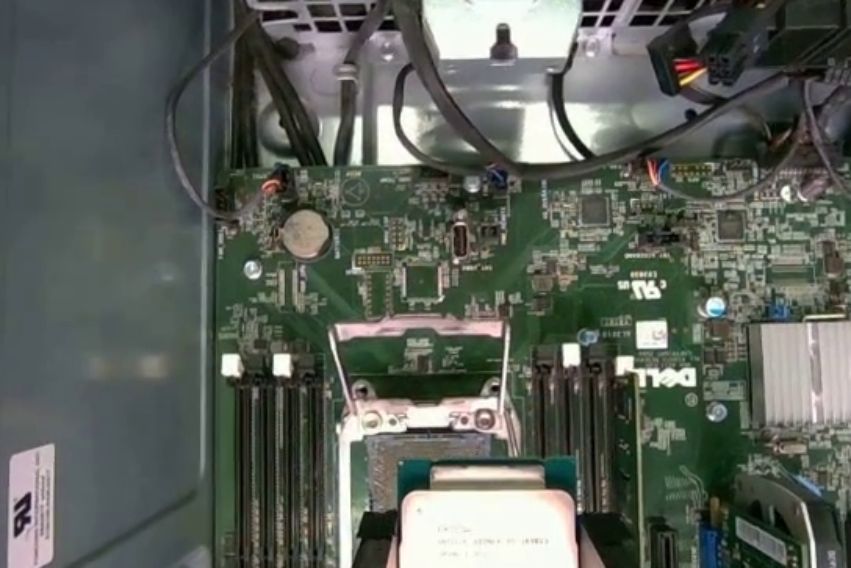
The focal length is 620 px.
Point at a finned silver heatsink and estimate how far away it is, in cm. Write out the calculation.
Position in the image: (811, 368)
Endpoints: (808, 323), (812, 425)
Size in the image = √((812 − 808)² + (425 − 323)²) = 102 px
True size ≈ 4.1 cm
Distance = focal length × true size ÷ size in the image = 620 × 4.1 ÷ 102 = 24.9 cm
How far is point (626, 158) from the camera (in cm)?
25.7
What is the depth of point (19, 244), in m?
0.147
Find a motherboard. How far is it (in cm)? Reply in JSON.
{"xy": [723, 360], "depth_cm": 25.9}
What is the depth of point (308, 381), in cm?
25.3
